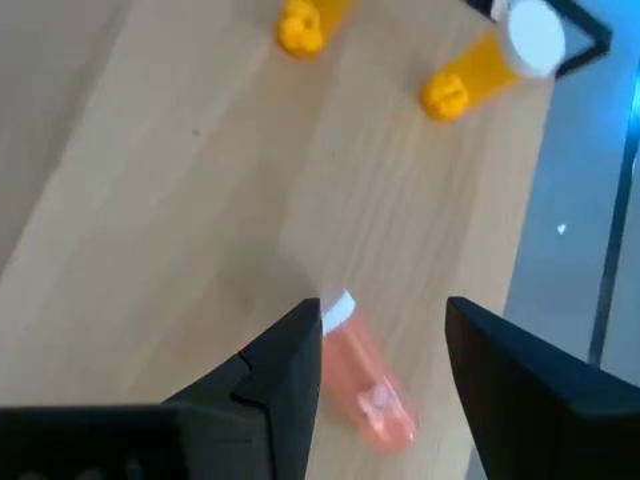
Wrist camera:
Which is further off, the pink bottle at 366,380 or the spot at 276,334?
The pink bottle at 366,380
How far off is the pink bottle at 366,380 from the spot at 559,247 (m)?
1.589 m
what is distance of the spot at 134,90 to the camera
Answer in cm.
15.9 cm
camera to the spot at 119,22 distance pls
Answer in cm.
16.0 cm
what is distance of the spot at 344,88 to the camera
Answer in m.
0.183 m
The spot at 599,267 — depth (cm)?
156.5 cm
